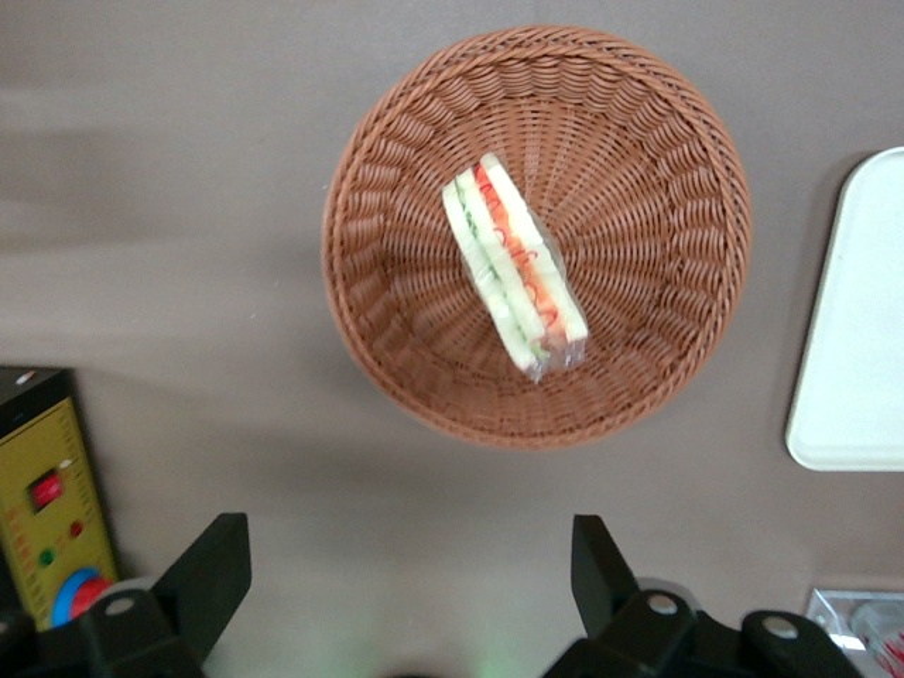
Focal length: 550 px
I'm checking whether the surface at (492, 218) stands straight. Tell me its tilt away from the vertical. About 44°
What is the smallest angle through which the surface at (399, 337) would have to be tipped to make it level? About 58°
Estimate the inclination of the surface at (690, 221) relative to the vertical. About 29°
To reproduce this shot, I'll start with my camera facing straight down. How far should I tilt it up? About 20°
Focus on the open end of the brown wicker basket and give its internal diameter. About 27.3 cm
